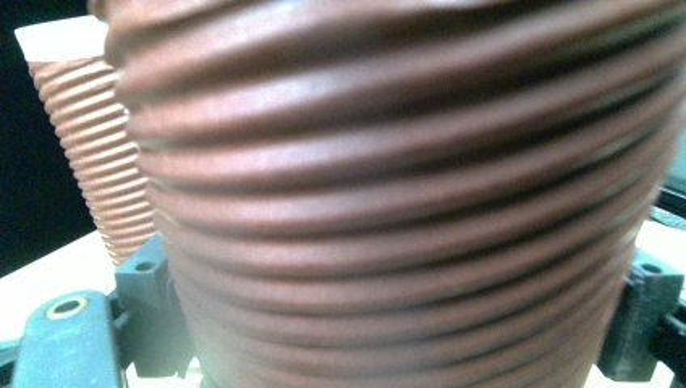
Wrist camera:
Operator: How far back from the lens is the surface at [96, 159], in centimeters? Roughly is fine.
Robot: About 12 centimeters
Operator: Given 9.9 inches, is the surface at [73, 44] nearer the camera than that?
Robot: Yes
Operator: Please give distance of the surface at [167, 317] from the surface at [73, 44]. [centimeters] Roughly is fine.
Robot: About 9 centimeters
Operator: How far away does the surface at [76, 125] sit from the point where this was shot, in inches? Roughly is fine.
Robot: About 4 inches
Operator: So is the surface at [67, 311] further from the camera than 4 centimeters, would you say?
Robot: Yes
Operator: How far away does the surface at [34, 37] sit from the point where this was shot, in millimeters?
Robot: About 109 millimeters
